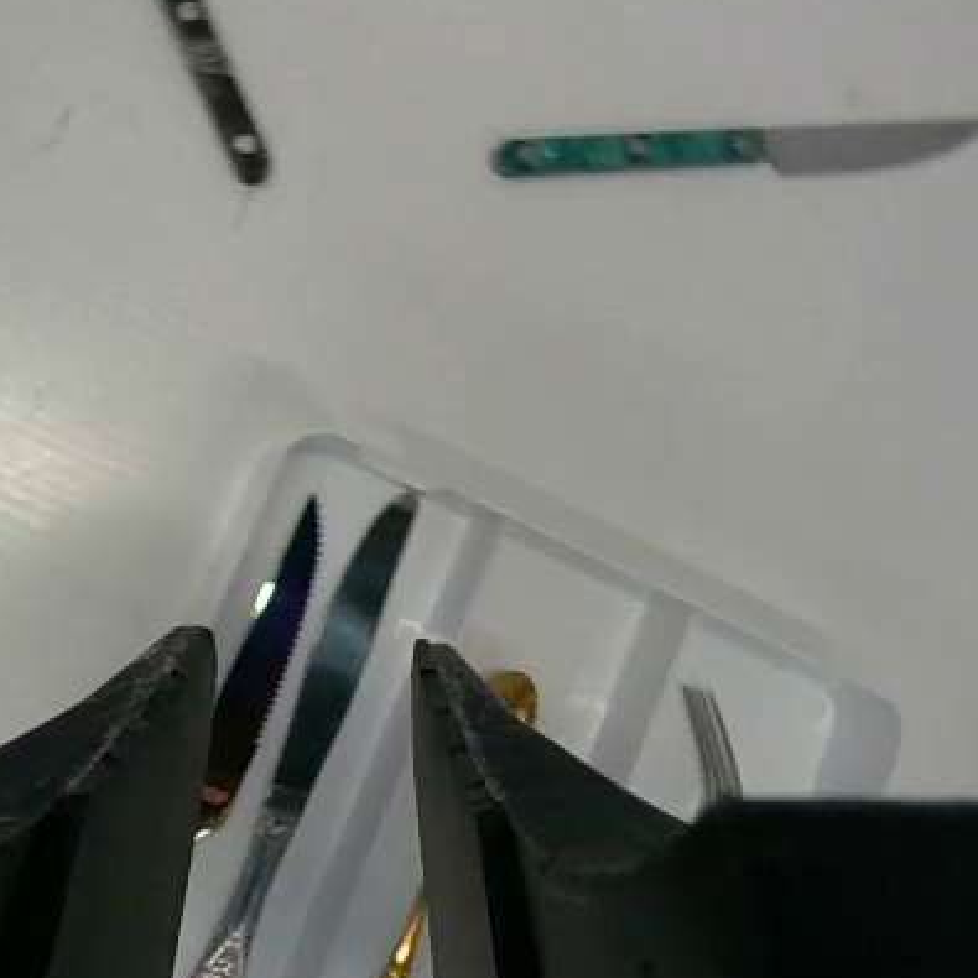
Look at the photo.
gripper nearer the white tray @ (x=607, y=644) vs the riveted dark-handled knife @ (x=261, y=662)	riveted dark-handled knife
lateral correction for the silver fork @ (x=719, y=763)	right
the silver fork @ (x=719, y=763) distance along gripper axis (centimetres)	9.6
